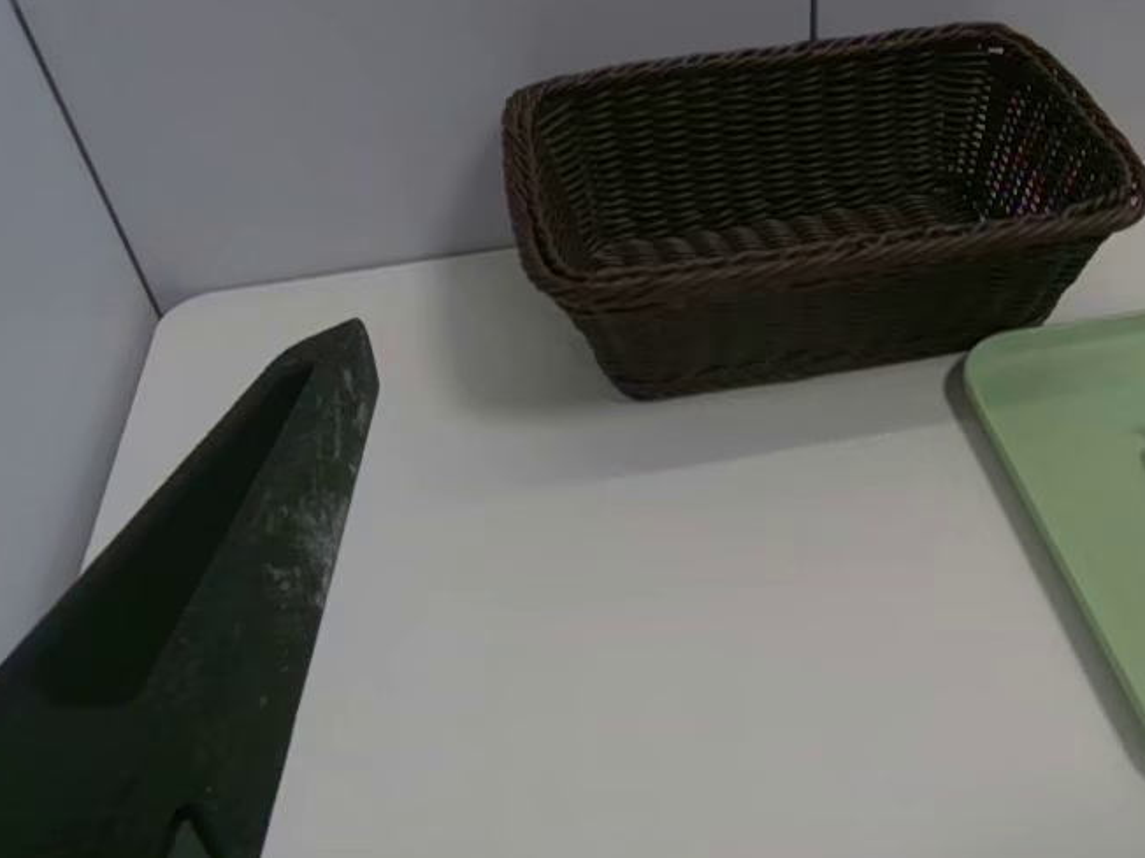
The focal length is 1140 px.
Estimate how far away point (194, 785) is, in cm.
7.7
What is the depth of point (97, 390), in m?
0.583
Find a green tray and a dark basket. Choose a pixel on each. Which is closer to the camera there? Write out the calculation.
Green tray: pixel (1087, 388), depth ≈ 56.0 cm
Dark basket: pixel (806, 209), depth ≈ 67.7 cm
Depths: 56.0 < 67.7
Closer: green tray
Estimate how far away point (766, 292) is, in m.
0.497
